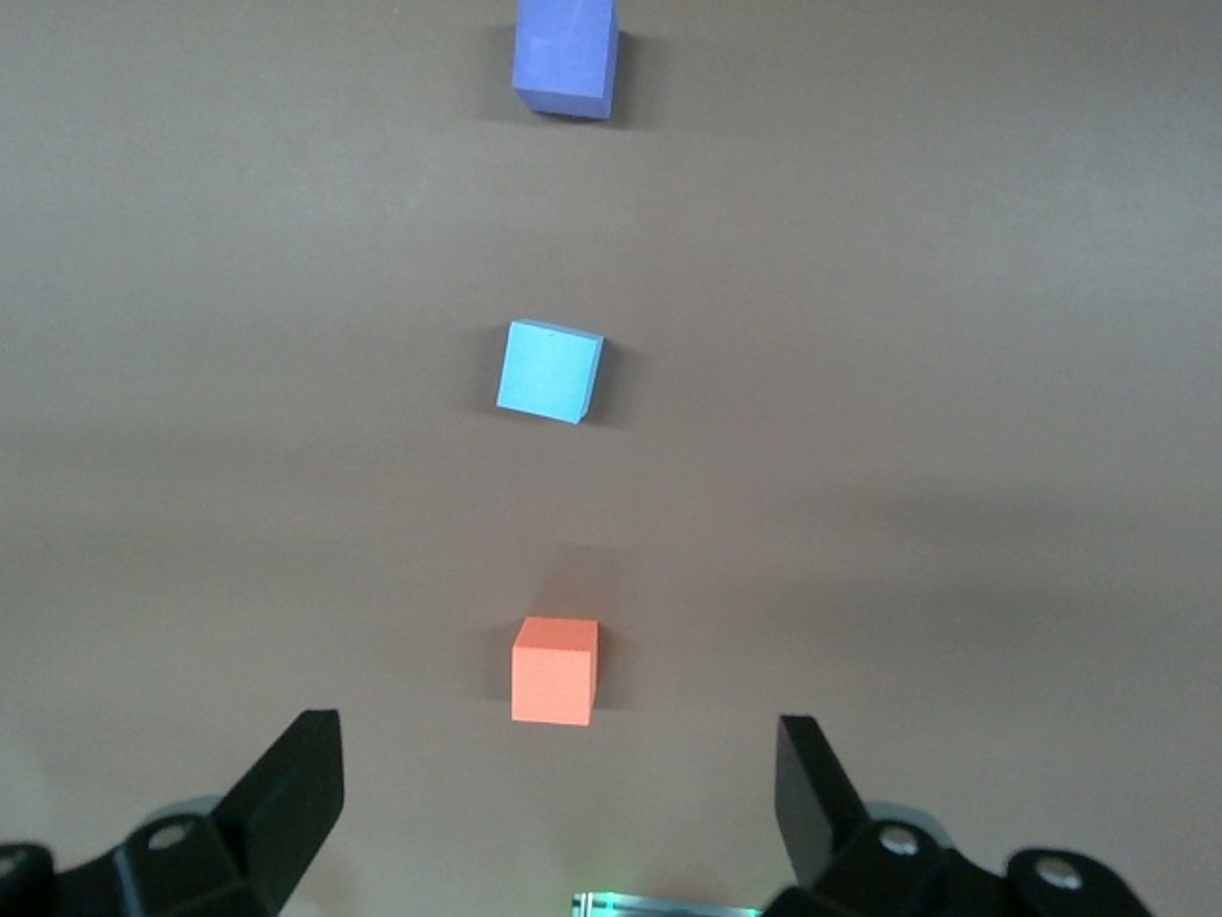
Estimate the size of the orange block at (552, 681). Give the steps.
Actual size ≈ 8.2 cm
Edge pixels: (551, 723), (556, 619)
Size in the image = √((556 − 551)² + (723 − 619)²) = 104 px
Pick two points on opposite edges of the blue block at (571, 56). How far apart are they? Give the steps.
Actual size ≈ 6.4 cm
Edge pixels: (516, 52), (615, 60)
Size in the image = √((615 − 516)² + (60 − 52)²) = 99 px
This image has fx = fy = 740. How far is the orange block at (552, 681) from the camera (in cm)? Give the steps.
Depth = focal length × actual size ÷ size in the image = 740 × 8.2 ÷ 104 = 58.3 cm
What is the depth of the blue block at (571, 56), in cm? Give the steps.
Depth = focal length × actual size ÷ size in the image = 740 × 6.4 ÷ 99 = 47.8 cm
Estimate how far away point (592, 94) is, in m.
0.477
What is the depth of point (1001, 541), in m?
0.583
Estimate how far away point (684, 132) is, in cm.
52.9
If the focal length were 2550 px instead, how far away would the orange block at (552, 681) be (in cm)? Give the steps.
Depth = focal length × actual size ÷ size in the image = 2550 × 8.2 ÷ 104 = 201.1 cm
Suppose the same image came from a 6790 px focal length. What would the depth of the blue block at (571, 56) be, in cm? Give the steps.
Depth = focal length × actual size ÷ size in the image = 6790 × 6.4 ÷ 99 = 438.9 cm
